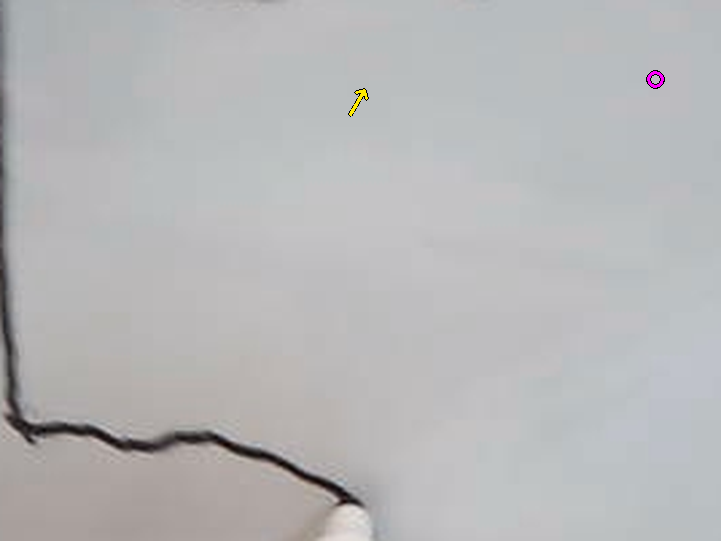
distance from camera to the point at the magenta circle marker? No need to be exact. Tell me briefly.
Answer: It's about 0.14 m away.
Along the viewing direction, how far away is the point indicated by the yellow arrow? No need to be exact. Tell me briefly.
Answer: Maybe 0.16 m.
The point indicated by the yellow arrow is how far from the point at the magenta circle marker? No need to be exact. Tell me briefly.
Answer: About 0.04 m apart.
